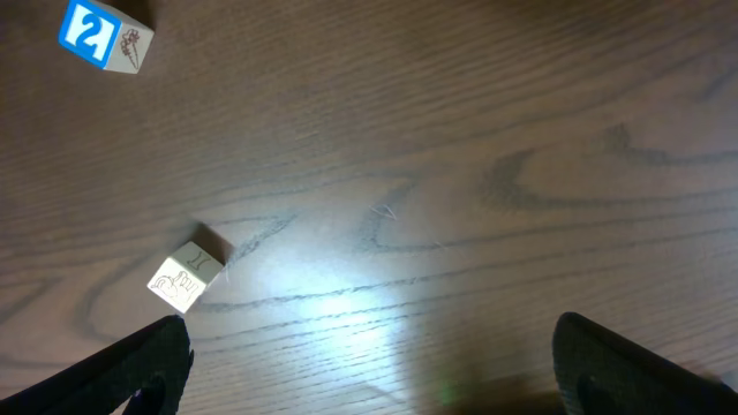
| L/R of the block seen at (104, 36) w.r.t. gripper | left |
| the block seen at (104, 36) range from camera (cm) | 20.5 |
